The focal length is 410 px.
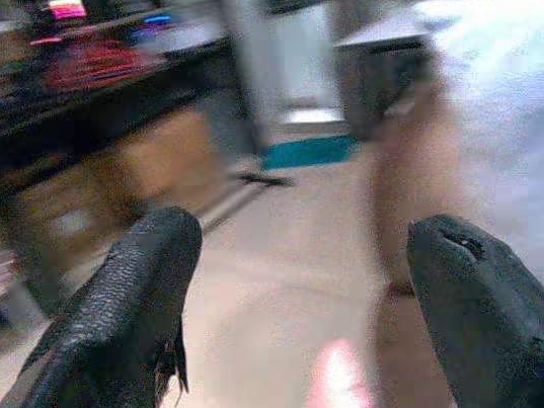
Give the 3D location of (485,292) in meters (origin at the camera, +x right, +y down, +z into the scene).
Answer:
(0.036, 0.015, 0.070)

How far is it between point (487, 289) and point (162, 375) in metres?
0.055

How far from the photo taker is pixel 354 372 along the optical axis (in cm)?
65.9

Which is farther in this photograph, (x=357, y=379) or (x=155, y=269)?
(x=357, y=379)

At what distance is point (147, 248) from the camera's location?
2.85 inches

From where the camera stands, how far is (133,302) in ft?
0.218

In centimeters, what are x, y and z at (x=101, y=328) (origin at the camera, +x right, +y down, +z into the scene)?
(-2.5, 1.9, 6.1)

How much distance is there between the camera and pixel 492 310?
0.067 metres

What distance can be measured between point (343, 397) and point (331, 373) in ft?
0.165

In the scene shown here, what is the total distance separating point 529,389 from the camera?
2.39 inches

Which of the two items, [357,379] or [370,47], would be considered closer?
[357,379]

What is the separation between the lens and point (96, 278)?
0.067m

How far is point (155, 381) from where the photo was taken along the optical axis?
66 millimetres

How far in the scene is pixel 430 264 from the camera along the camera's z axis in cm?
8.6

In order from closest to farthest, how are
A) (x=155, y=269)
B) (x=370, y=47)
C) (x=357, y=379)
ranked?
(x=155, y=269), (x=357, y=379), (x=370, y=47)

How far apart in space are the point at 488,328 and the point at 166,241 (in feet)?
0.189

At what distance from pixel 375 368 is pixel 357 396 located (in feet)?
0.165

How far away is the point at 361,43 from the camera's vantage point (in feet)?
3.161

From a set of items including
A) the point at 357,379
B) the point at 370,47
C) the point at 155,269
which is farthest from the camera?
the point at 370,47

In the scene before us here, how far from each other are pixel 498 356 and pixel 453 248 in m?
0.021

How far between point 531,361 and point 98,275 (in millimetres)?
68

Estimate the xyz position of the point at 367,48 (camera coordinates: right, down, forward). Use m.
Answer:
(0.225, -0.368, 0.968)
